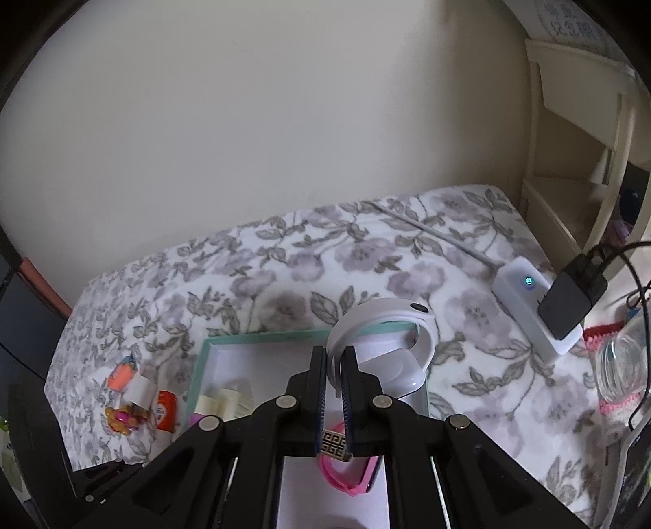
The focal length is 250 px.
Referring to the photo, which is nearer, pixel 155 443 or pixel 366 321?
pixel 366 321

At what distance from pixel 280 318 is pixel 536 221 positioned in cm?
45.3

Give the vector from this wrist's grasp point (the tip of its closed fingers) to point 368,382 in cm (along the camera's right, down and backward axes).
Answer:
(1.4, 0.0, 3.8)

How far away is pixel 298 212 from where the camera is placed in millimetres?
415

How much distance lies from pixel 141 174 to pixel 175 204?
0.114 metres

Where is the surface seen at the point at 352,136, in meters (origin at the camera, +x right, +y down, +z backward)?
(0.036, -0.234, -0.337)

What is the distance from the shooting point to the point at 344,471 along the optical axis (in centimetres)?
16.5

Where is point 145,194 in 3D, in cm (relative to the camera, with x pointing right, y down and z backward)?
(-40.5, -20.2, -41.1)

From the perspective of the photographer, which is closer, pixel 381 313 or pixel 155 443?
pixel 381 313

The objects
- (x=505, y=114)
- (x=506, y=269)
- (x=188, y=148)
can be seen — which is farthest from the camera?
(x=188, y=148)

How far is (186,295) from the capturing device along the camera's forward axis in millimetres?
359

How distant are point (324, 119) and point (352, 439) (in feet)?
1.292

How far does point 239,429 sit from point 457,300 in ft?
0.790

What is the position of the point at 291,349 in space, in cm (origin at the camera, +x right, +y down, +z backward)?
(-4.0, 6.5, -25.3)

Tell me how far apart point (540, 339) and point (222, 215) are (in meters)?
0.526

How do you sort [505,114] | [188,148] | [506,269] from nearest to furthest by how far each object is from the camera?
[506,269] < [505,114] < [188,148]

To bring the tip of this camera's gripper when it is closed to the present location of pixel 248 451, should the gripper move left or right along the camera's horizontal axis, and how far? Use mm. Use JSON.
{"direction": "left", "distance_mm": 23}

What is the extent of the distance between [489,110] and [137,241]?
31.98 inches

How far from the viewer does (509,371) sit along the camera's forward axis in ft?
0.588

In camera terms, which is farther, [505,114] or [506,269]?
[505,114]

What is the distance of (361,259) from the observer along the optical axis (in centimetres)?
30.9

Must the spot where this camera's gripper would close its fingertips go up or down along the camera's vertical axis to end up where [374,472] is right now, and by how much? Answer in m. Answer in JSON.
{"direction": "down", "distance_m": 0.101}

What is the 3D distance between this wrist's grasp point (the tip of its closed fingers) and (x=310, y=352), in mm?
123

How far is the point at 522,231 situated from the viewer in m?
0.271

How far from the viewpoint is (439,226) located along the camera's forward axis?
1.028 feet

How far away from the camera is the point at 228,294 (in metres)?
0.337

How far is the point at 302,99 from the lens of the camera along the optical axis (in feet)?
0.969
